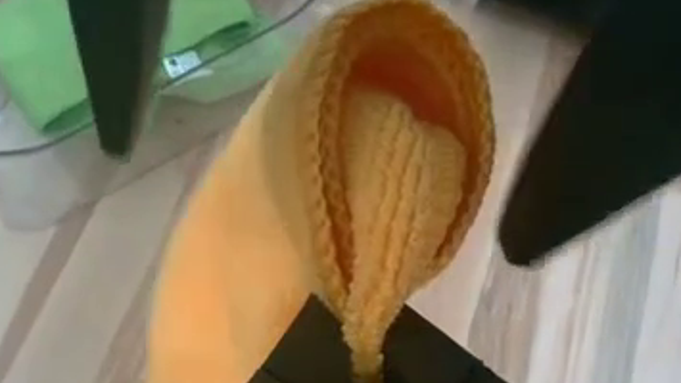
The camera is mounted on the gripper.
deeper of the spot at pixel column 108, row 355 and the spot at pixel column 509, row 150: the spot at pixel column 509, row 150
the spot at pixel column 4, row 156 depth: 36 cm
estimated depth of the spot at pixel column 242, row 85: 36 cm
